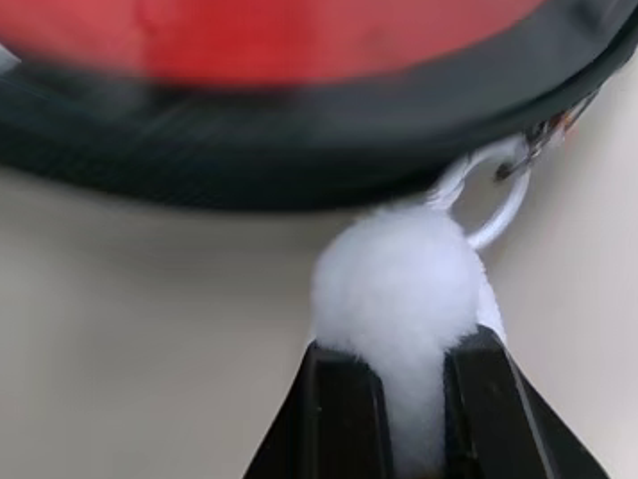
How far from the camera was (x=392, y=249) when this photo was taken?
0.271 ft

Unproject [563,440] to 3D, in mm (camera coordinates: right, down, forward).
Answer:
(24, 20, 68)

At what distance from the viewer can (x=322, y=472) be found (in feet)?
0.20

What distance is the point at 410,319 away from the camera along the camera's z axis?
78 millimetres

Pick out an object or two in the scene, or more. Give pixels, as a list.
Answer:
- metal ring (488, 197)

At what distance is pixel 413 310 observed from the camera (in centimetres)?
7.8

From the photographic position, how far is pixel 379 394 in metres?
0.07

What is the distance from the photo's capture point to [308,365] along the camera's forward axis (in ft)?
0.26

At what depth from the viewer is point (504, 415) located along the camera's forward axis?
0.07 m

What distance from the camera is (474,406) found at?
6.8 cm
